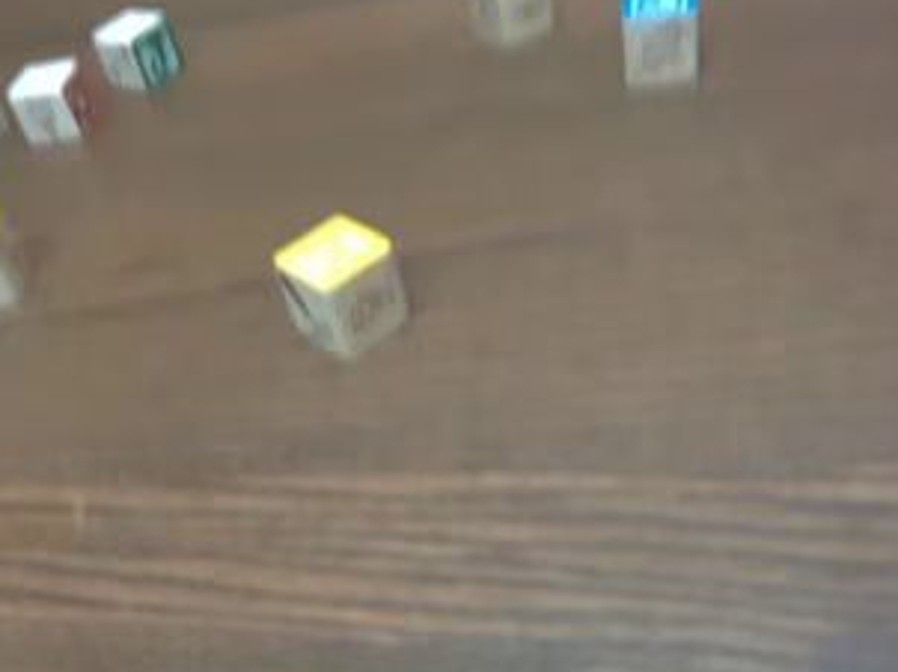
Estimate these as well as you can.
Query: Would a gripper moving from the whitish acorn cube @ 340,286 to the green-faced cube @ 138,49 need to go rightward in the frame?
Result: no
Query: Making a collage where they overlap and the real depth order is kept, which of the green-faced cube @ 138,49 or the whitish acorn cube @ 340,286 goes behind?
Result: the green-faced cube
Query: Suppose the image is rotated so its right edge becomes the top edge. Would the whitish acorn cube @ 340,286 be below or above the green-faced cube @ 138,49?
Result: above
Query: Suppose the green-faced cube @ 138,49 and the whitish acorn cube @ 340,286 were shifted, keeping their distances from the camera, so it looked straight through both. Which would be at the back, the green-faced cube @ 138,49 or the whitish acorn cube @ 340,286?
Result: the green-faced cube
